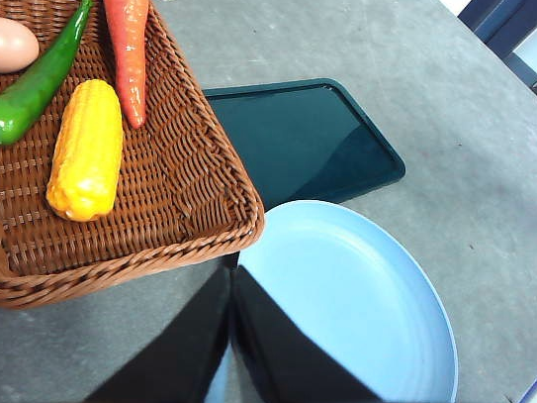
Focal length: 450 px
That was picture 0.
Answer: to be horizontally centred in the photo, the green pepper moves right.
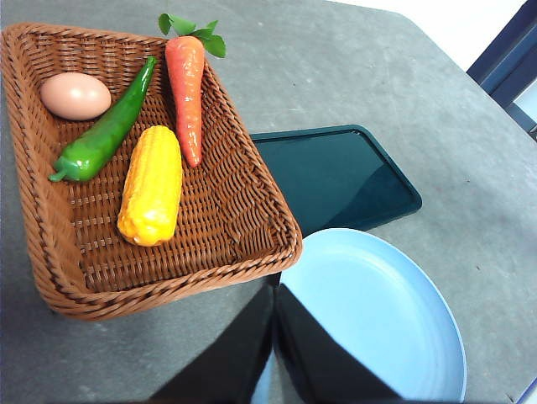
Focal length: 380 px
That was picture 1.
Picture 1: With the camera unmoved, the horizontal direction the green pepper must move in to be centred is right.
